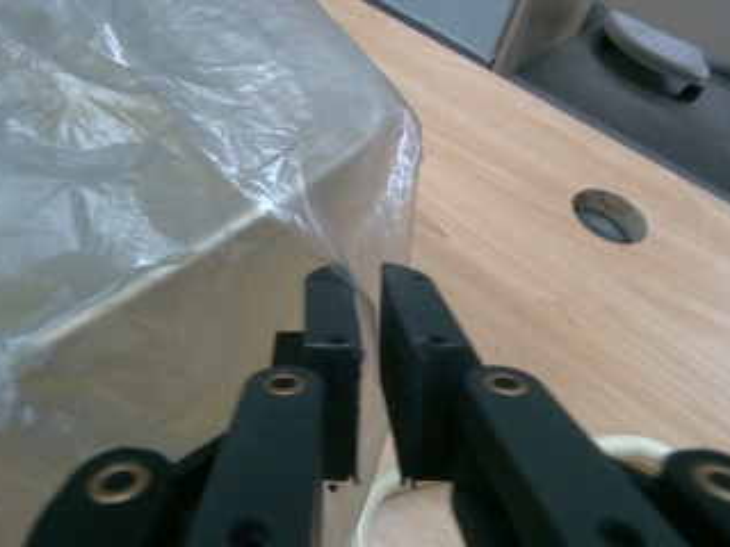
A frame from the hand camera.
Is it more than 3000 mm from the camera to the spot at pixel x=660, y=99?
No.
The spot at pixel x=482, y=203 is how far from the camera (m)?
~0.324 m.
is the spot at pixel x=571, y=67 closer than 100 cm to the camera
No.
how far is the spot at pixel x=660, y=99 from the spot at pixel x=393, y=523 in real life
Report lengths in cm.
~184.6 cm.
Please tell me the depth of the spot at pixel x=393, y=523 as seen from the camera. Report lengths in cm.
~19.9 cm.
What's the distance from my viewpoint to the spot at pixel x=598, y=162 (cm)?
~37.4 cm.
